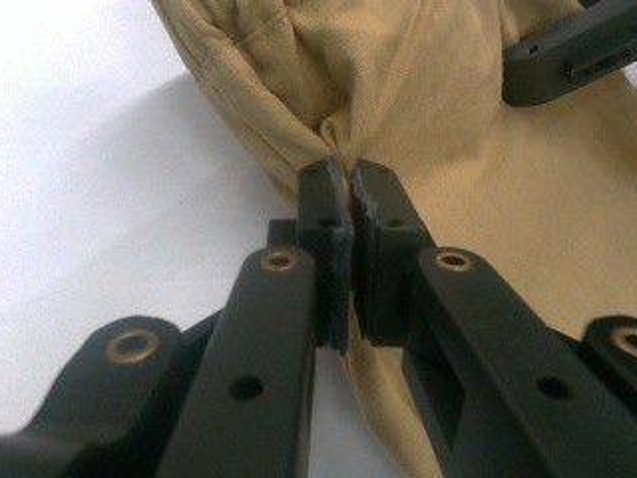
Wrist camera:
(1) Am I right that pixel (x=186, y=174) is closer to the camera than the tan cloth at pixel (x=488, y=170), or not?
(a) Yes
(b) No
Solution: (a) Yes
